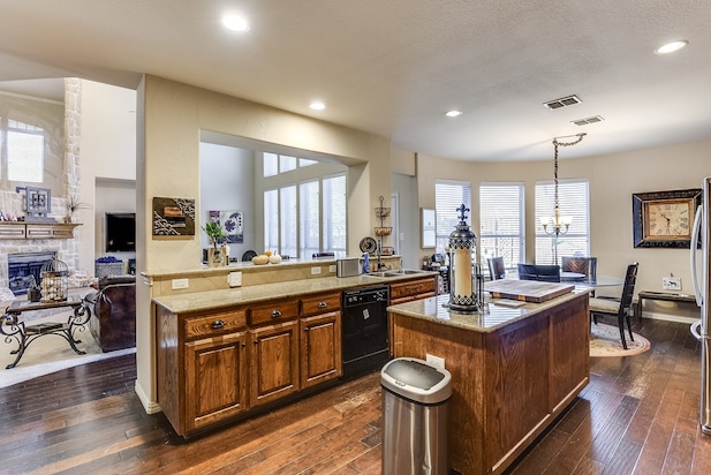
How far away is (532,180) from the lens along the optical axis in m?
6.70

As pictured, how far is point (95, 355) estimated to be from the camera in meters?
4.12

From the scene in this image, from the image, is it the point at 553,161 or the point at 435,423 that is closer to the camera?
the point at 435,423

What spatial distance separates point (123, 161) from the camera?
8238 millimetres

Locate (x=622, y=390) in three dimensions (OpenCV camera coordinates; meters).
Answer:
(2.43, 1.38, 3.12)

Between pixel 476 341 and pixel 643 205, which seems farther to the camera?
pixel 643 205

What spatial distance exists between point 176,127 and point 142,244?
105cm

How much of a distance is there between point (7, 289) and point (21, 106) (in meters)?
3.89

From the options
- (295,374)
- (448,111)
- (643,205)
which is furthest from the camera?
(643,205)

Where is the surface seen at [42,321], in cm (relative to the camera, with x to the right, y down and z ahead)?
(-490, 131, 543)

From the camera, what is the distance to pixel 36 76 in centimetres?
301

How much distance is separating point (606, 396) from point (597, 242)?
407 centimetres

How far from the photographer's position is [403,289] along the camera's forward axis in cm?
395

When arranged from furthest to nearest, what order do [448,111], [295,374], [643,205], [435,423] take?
[643,205] → [448,111] → [295,374] → [435,423]

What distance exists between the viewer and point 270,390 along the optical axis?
2758 millimetres

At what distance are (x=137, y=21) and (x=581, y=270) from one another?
6.23m

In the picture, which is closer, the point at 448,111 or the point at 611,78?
the point at 611,78

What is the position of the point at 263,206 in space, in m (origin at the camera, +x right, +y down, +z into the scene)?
(-2.55, -0.85, 9.61)

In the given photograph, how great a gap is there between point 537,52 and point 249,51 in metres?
2.13

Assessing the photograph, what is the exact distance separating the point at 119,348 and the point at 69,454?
2.31 m

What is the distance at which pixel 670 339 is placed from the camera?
4522 mm

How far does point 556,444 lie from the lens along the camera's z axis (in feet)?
7.61

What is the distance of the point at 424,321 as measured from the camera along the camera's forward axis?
2.14 meters
